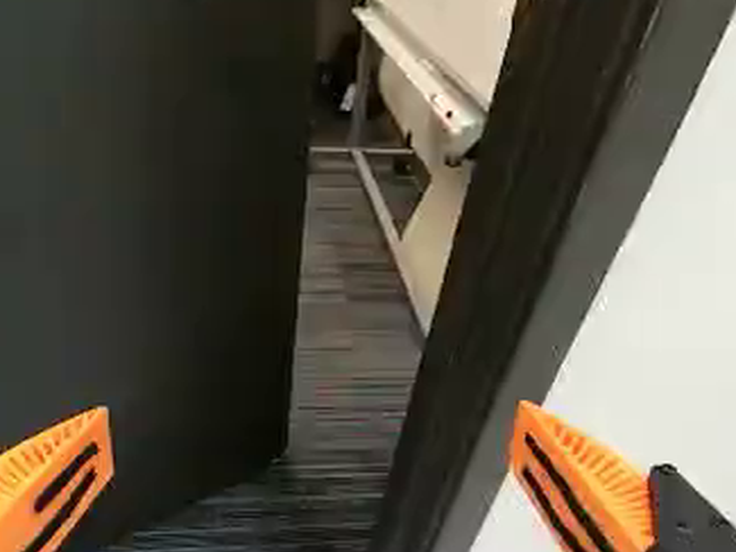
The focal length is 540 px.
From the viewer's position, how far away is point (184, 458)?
0.99m

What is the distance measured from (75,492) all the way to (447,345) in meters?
0.35

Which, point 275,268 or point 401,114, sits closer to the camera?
point 275,268

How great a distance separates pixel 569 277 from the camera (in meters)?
0.34

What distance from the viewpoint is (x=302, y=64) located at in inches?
28.63

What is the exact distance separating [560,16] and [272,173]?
1.751 feet

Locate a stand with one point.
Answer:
[426,84]

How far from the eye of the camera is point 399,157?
248.2cm

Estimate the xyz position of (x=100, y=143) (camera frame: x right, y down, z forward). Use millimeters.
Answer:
(-316, -158, 607)

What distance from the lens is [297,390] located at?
4.491ft

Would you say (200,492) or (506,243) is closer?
(506,243)

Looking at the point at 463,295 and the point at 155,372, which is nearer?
the point at 463,295

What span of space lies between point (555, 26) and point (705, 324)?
0.836 ft

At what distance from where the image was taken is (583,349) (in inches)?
16.81

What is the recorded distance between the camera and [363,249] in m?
1.96

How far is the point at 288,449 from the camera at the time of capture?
3.998ft

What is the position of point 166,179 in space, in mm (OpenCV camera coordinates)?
(-265, -127, 684)

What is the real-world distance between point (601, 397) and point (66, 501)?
16.56 inches
